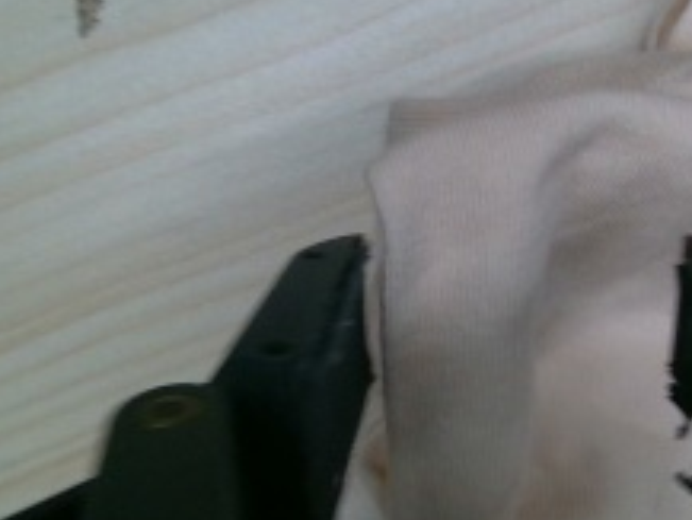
Input: please estimate depth for the point at (358, 228)
Answer in centimetres. Number only.
Output: 15.7
Input: Does the point at (626, 416) appear closer to the camera than the point at (253, 119) in this picture?
Output: Yes
Input: Determine whether the point at (288, 106) is positioned at a distance of less than 40 centimeters from the camera.
Output: Yes
